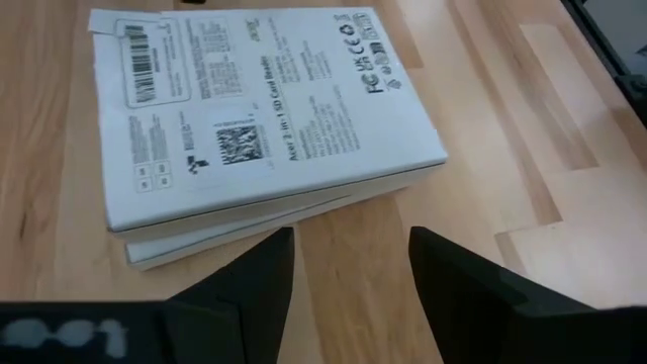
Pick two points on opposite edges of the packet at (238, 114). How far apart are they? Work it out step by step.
Actual size ≈ 11.4 cm
Edge pixels: (100, 127), (417, 99)
Size in the image = √((417 - 100)² + (127 - 99)²) = 318 px
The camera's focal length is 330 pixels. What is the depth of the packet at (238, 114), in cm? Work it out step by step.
Distance = focal length · actual size / size in the image = 330 · 11.4 / 318 = 11.8 cm
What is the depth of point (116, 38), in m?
0.115
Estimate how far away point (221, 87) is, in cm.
11.6
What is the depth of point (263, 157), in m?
0.108
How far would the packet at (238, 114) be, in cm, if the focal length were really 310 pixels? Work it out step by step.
Distance = focal length · actual size / size in the image = 310 · 11.4 / 318 = 11.1 cm
